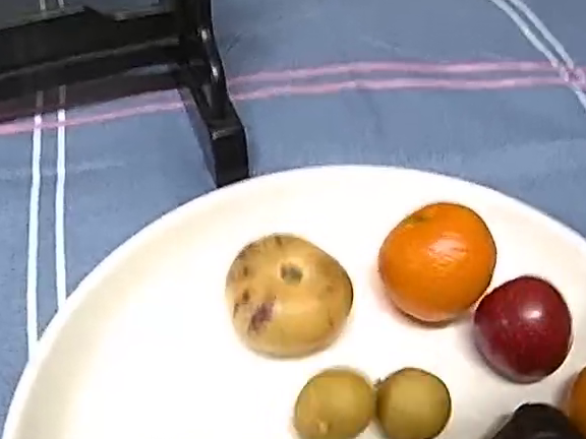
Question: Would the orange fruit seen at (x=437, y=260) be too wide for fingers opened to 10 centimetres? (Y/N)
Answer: N

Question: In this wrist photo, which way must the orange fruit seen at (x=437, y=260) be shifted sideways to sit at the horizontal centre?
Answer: left

